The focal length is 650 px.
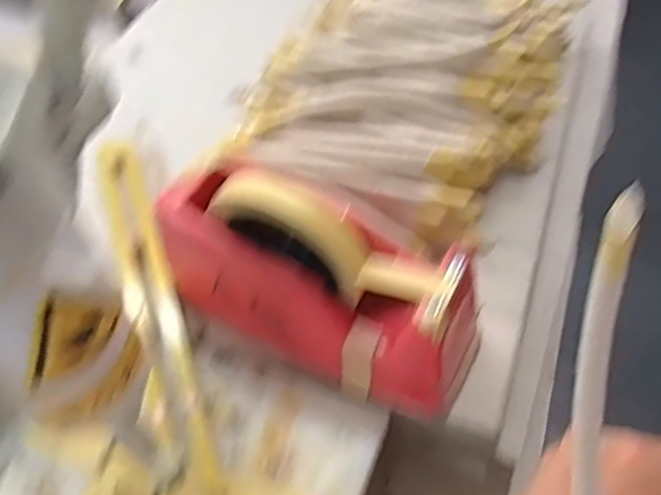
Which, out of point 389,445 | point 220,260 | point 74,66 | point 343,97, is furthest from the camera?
point 343,97

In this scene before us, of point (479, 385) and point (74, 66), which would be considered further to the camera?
point (479, 385)

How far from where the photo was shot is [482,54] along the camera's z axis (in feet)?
1.553

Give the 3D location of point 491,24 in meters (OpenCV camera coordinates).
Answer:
(0.125, -0.174, 0.493)

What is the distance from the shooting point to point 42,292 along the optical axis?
0.654 ft

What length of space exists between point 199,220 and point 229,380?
4.20 inches

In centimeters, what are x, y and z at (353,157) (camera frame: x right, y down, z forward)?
(1.7, -6.6, 47.1)

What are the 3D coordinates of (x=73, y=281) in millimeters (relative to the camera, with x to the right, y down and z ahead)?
(-78, 10, 204)

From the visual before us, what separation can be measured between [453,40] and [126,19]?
437 mm

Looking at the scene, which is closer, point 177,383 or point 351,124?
point 177,383

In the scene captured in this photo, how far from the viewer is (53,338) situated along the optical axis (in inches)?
8.71

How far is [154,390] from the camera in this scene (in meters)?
0.416

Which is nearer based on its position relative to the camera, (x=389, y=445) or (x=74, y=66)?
(x=74, y=66)

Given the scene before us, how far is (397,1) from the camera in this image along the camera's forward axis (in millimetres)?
554

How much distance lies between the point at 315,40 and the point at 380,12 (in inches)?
2.49

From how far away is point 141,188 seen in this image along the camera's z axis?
21.39 inches

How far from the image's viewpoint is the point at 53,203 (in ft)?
0.671

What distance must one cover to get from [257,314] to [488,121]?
8.50 inches

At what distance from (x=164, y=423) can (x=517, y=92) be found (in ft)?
1.136

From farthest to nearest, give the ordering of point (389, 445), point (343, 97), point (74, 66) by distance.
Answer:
point (343, 97) → point (389, 445) → point (74, 66)

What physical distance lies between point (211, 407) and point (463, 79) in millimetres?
284

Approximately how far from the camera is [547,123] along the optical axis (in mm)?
505

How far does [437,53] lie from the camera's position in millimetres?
488
